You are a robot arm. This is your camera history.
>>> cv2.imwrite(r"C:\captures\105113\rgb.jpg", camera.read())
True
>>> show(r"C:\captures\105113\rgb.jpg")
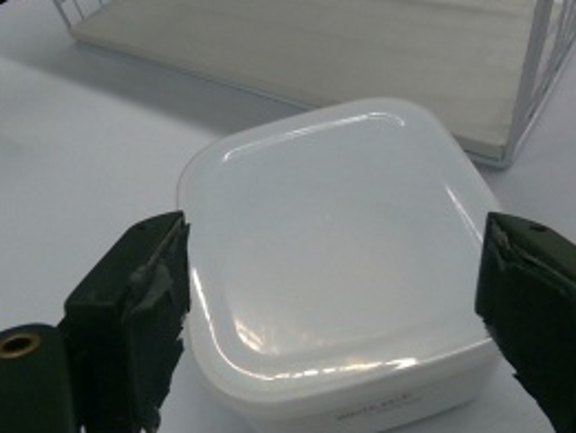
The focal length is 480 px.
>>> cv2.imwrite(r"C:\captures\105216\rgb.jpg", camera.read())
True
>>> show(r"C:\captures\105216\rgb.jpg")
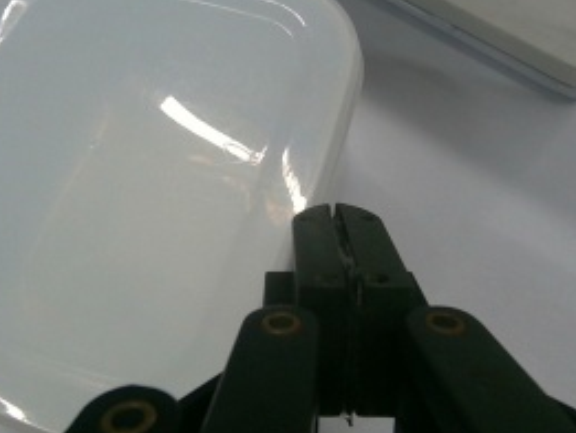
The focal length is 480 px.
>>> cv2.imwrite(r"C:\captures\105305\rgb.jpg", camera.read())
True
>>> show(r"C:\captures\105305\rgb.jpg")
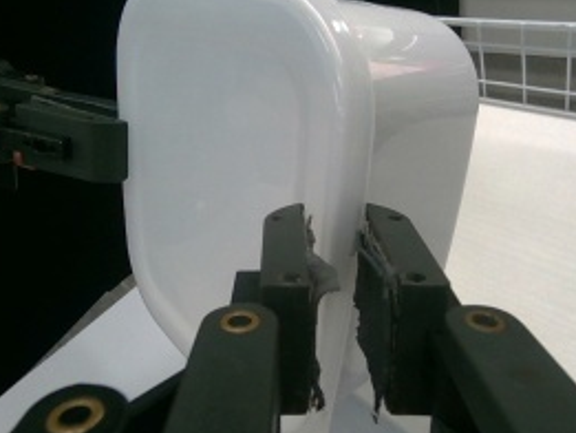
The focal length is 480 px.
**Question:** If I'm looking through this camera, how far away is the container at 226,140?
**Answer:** 0.146 m, roughly.

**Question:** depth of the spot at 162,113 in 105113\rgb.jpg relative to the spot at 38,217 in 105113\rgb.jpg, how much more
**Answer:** Just about 0.048 m.

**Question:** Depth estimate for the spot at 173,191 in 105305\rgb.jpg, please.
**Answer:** 0.177 m or so.

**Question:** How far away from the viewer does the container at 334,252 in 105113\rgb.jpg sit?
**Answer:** It's about 0.166 m away.

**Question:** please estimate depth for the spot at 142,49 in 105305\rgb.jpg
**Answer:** About 0.168 m from the camera.

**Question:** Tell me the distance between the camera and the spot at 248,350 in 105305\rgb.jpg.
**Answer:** It's 0.062 m away.

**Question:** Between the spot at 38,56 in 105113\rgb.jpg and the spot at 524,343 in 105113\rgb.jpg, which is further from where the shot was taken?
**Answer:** The spot at 38,56 in 105113\rgb.jpg, I'd say.

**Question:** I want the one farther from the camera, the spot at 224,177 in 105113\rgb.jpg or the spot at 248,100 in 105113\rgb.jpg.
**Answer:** The spot at 248,100 in 105113\rgb.jpg is more distant.

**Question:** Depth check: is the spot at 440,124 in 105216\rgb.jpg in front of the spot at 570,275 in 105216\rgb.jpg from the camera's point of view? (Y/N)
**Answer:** N.

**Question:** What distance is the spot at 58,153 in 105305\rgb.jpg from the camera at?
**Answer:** 0.172 m, roughly.

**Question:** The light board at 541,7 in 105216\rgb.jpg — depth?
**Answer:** Approximately 0.177 m.

